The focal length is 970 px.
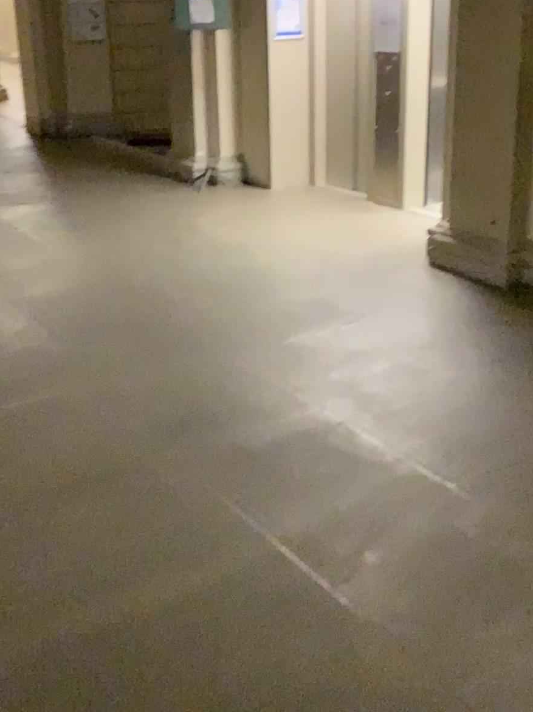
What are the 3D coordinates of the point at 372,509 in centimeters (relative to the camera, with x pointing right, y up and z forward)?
(37, -53, 341)

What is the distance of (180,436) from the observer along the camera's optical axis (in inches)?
157

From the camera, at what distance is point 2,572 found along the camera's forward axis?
10.1 ft

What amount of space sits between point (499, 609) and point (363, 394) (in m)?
1.60

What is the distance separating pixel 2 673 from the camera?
2.64 meters

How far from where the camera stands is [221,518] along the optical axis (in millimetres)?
3370

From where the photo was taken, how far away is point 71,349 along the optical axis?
4.93 meters

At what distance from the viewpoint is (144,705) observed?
2509 mm

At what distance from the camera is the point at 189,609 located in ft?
9.45

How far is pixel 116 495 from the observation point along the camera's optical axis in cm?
354

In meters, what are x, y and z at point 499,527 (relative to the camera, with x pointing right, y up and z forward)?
(0.78, -0.57, 3.28)

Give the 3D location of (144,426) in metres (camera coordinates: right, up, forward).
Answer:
(-0.51, -0.30, 4.08)

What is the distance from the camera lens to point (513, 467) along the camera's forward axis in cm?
366
